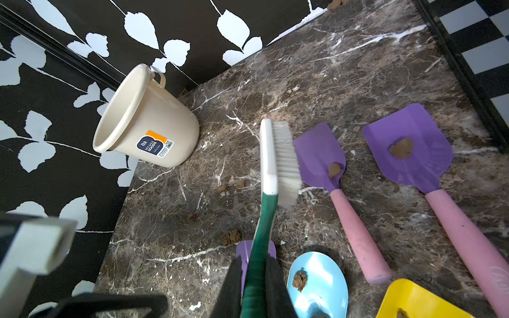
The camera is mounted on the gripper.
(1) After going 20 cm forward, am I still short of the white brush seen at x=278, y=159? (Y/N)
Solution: N
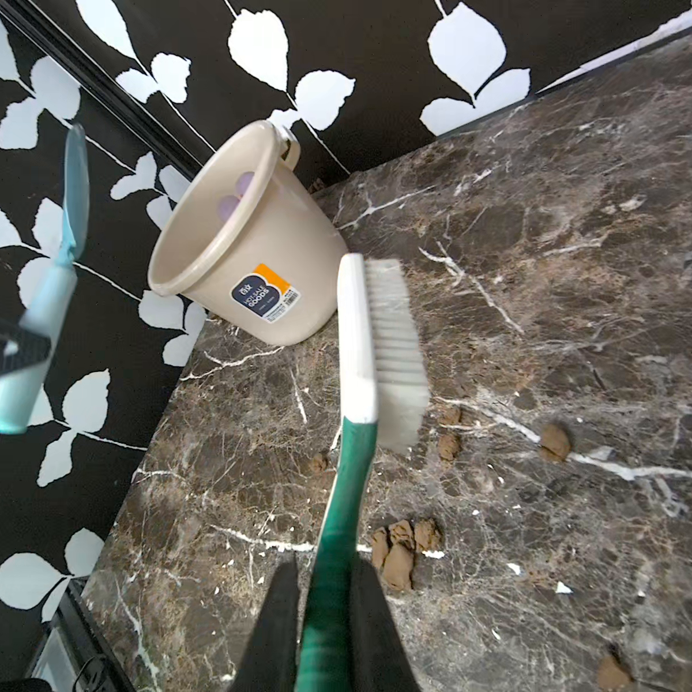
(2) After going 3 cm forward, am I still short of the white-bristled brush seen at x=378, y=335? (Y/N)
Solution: Y
